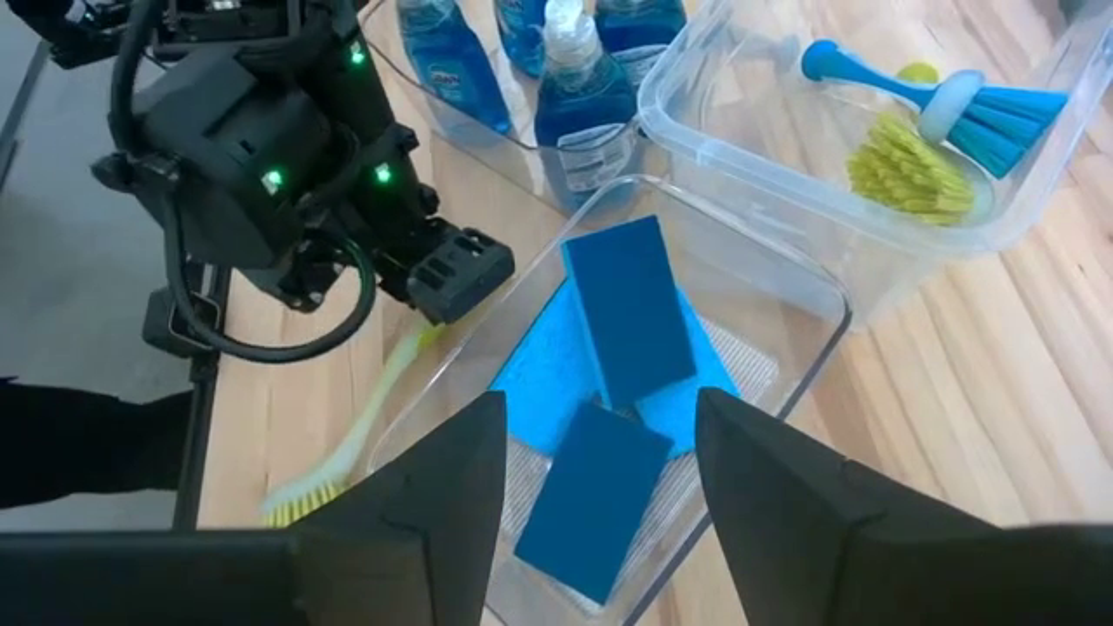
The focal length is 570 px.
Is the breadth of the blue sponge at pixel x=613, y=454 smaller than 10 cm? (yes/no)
yes
